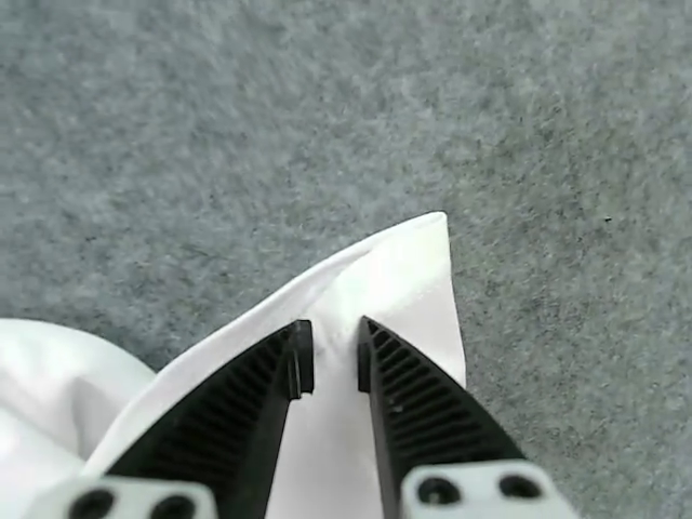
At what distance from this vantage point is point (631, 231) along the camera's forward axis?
0.157m

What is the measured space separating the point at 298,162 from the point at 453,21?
2.12 inches

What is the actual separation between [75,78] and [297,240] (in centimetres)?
6.6

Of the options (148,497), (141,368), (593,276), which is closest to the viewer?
(148,497)

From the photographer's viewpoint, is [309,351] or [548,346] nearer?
[309,351]

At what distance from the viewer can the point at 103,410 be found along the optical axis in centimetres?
12.1

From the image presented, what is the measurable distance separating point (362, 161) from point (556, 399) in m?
0.108

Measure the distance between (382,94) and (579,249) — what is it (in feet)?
0.261

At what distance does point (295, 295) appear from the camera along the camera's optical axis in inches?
5.29

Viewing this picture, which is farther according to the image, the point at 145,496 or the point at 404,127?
the point at 404,127

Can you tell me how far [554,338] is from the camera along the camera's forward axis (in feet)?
0.533

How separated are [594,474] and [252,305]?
145 millimetres

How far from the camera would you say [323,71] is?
12.5 centimetres

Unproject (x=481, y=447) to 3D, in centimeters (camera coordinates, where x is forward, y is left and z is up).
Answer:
(8.2, -2.4, -3.2)

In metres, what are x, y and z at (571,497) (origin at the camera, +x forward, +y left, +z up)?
(0.185, -0.088, -0.091)

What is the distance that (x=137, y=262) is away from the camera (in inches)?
5.08

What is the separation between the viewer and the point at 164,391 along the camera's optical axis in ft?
0.416

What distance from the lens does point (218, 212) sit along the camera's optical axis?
0.130 metres

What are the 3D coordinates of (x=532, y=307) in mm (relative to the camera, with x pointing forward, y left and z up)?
(157, -62, -17)

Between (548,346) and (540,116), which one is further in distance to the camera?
(548,346)

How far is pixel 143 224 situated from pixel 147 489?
7.3cm

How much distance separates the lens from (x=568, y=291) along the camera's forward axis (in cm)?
15.8

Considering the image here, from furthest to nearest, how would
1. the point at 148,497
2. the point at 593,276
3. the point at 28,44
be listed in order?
the point at 593,276 > the point at 28,44 > the point at 148,497
